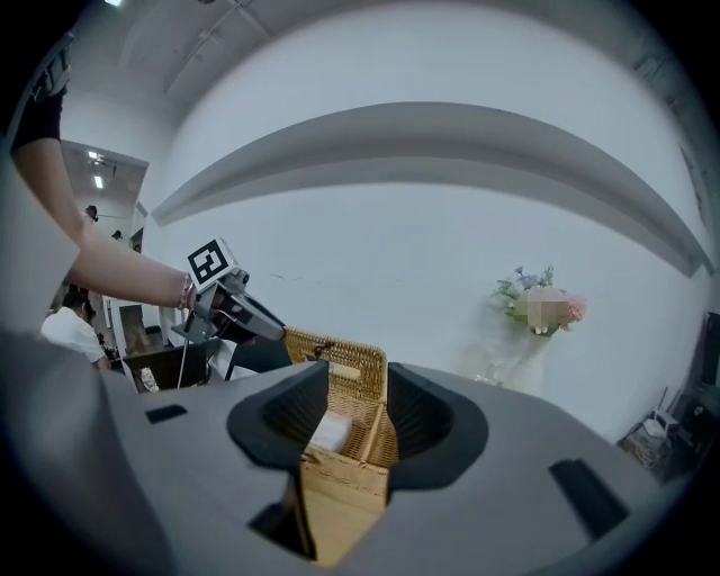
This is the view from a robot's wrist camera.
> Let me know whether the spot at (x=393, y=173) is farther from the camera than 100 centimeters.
no
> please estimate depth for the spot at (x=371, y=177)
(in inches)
Somewhere near 19.5 inches.
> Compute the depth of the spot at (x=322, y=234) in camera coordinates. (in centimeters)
The spot at (x=322, y=234) sits about 55.5 centimeters away.
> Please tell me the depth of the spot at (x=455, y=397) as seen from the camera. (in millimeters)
About 61 millimeters.
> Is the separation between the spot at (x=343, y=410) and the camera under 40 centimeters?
yes
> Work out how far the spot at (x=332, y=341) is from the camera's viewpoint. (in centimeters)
It's roughly 23.3 centimeters from the lens.
